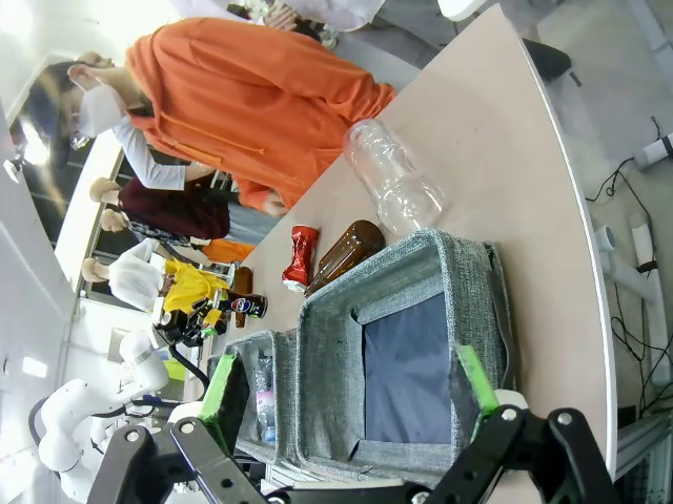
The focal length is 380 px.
At what distance from the camera does the basket located at [478, 294] appear?
Options: 21.3 cm | 30.3 cm
30.3 cm
How far is the spot at [188, 107] from me, looking through this camera?
Options: 33.9 cm | 49.6 cm | 23.1 cm | 72.8 cm
72.8 cm
How distant is the spot at [537, 171] from the basket located at [478, 294]?
Options: 9.3 cm | 13.6 cm
13.6 cm
Compute the depth of the spot at [537, 171] in camera coordinates.
Options: 32.2 cm | 14.9 cm | 10.1 cm | 21.9 cm
32.2 cm
What is the distance between the camera and the spot at [328, 404]?
Options: 72.1 cm | 50.3 cm
50.3 cm
